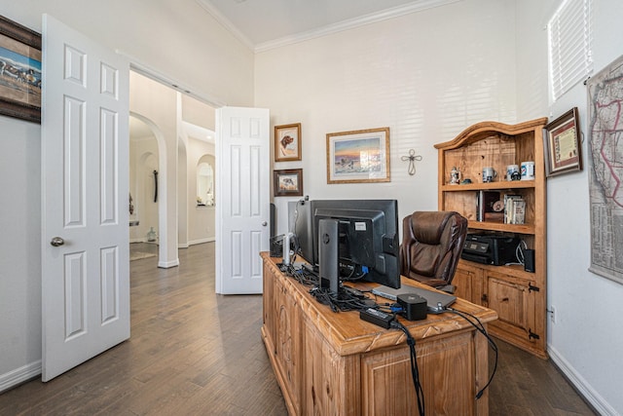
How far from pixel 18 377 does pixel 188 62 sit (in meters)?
3.08

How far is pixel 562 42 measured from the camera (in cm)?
200

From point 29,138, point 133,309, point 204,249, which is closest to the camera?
point 29,138

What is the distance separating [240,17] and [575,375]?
471 cm

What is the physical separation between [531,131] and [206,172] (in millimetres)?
8408

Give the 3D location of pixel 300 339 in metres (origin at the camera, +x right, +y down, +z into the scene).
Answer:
(-0.05, 0.63, 1.32)

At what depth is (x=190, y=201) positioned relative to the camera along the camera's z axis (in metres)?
7.75

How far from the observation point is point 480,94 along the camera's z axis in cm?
303

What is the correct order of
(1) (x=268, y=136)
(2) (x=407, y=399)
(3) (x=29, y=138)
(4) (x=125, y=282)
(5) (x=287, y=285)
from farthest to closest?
(1) (x=268, y=136) > (4) (x=125, y=282) > (3) (x=29, y=138) > (5) (x=287, y=285) > (2) (x=407, y=399)

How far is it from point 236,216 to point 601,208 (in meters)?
3.37

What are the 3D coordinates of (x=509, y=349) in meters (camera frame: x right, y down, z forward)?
(1.61, 1.15, 2.23)

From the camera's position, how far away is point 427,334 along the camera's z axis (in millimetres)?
931

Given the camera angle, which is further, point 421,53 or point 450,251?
point 421,53

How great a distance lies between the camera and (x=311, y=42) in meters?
3.81

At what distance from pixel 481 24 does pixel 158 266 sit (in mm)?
5983

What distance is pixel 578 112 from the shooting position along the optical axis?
5.80 feet

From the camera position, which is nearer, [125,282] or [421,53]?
[125,282]

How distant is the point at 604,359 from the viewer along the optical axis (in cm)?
154

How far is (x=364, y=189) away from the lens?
3.54 meters

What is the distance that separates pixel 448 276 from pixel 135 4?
357cm

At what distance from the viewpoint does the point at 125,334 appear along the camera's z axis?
2.32 metres

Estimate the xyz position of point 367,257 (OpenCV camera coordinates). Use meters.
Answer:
(0.25, 0.22, 1.22)

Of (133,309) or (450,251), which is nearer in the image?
(450,251)
